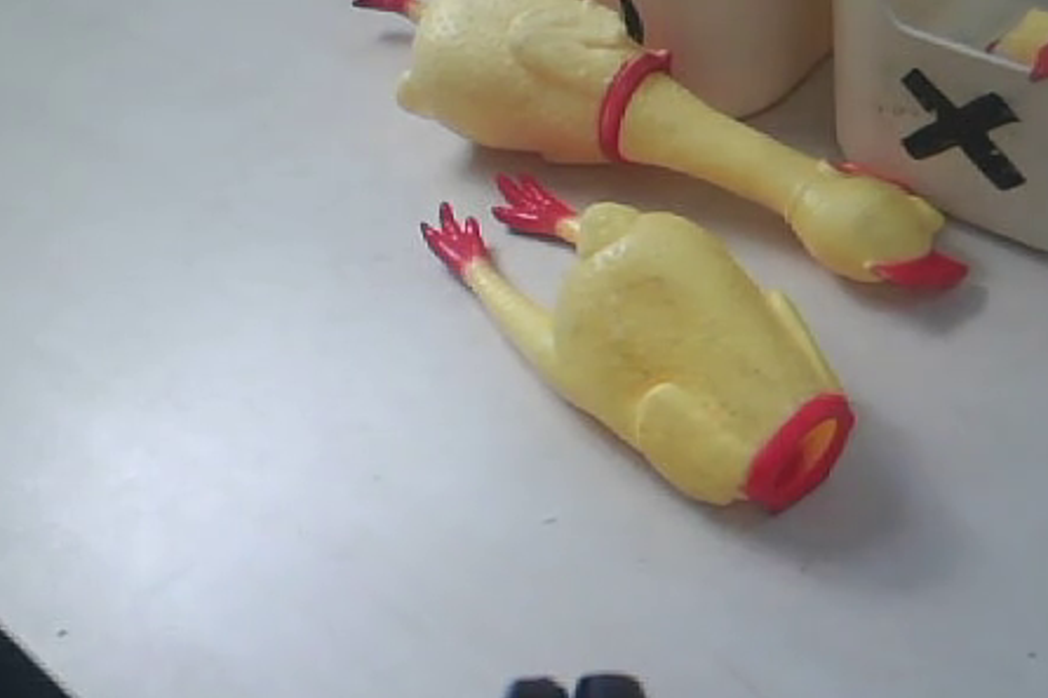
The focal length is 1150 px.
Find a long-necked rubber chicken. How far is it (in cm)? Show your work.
Location: (694, 360)
Edge pixels: (578, 405), (720, 242)
Apparent span = √((720 − 578)² + (405 − 242)²) = 216 px
Real span ≈ 8.2 cm
Depth = focal length × real span / apparent span = 1150 × 8.2 / 216 = 43.7 cm
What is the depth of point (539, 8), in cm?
51.3
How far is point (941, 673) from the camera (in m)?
0.390
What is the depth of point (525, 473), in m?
0.462
